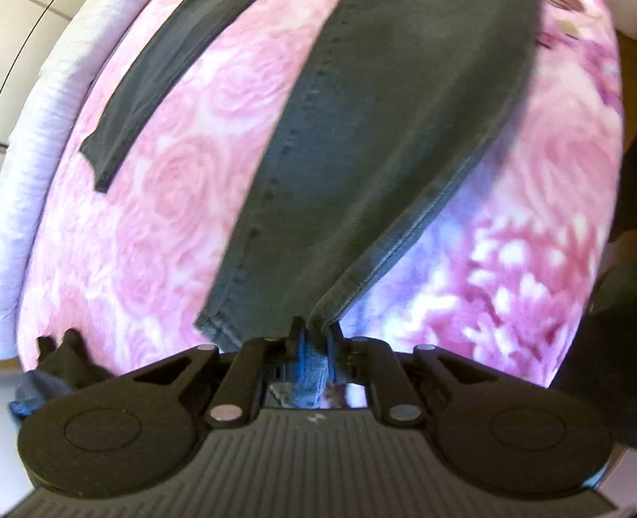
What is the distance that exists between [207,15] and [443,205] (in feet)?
1.33

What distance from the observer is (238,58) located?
265 mm

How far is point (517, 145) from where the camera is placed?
153mm

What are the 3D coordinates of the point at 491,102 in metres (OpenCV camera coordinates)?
(0.115, -0.103, 0.159)

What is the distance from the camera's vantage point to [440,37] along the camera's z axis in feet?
0.57

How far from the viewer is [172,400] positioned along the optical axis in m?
0.06

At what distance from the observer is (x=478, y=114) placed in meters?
0.16

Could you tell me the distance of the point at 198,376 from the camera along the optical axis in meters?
0.08

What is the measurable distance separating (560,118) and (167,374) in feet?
0.83

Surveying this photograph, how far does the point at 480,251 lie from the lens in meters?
0.16

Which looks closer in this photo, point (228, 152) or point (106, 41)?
point (228, 152)

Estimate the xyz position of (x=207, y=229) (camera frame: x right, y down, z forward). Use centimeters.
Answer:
(-9.4, -2.5, 24.7)

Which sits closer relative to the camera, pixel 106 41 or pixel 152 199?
pixel 152 199

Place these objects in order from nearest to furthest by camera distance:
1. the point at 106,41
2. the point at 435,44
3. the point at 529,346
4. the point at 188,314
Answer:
the point at 529,346 < the point at 435,44 < the point at 188,314 < the point at 106,41

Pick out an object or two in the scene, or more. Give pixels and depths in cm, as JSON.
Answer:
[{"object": "pink floral bedspread", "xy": [158, 220], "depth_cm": 28.0}]

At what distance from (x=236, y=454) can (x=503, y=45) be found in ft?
0.89

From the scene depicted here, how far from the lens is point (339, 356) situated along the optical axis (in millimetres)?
107
